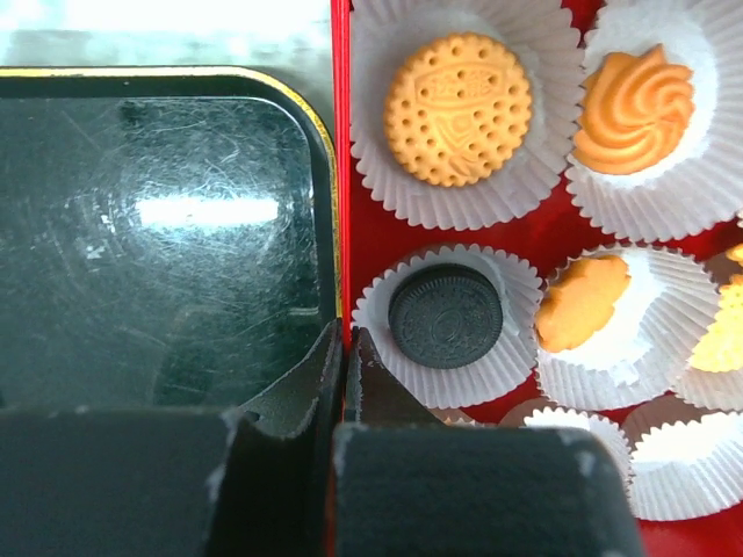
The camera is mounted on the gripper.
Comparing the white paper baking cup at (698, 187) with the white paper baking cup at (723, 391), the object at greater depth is the white paper baking cup at (723, 391).
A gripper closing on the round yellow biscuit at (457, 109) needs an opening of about 4.5 cm.
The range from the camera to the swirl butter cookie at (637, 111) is 14.1 cm.
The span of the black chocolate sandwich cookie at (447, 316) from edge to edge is 4.1 cm.
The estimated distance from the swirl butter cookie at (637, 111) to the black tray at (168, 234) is 16.9 cm.
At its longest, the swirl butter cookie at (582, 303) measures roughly 4.2 cm.
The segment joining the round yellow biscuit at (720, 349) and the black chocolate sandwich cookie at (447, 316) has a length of 11.3 cm.
